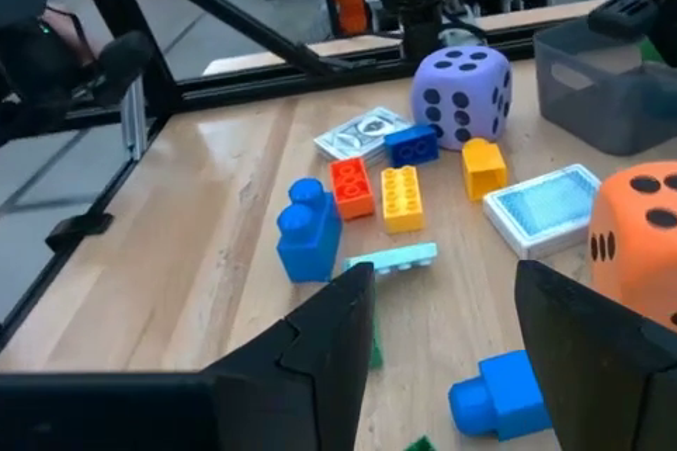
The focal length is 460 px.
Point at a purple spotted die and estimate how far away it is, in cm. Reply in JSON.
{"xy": [461, 90], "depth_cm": 41.1}
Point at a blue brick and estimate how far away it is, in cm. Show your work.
Location: (308, 221)
Edges: (309, 179), (309, 280)
Span in the image = 280 - 179 = 101 px
Physical span: about 7.7 cm
Depth = focal length * physical span / span in the image = 460 * 7.7 / 101 = 35.1 cm
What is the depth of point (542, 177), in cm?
37.9
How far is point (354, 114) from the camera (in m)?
0.552
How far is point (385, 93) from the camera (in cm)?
58.4
